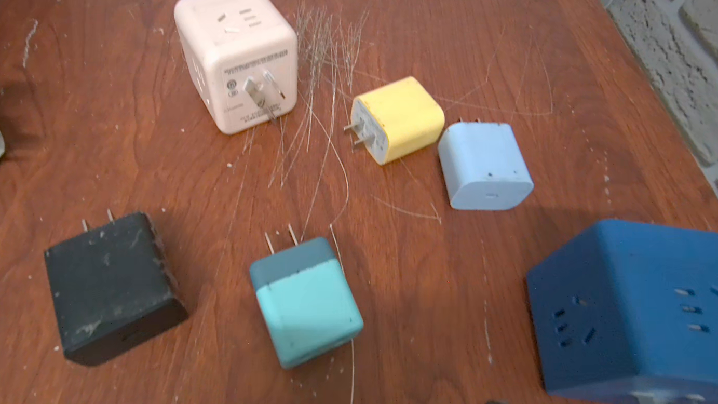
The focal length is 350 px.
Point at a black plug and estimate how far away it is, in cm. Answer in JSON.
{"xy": [110, 291], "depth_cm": 14.8}
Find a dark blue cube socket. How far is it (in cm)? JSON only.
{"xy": [666, 313], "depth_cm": 12.6}
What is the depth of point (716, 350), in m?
0.120
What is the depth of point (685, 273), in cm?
13.2
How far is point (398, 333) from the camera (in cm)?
17.4
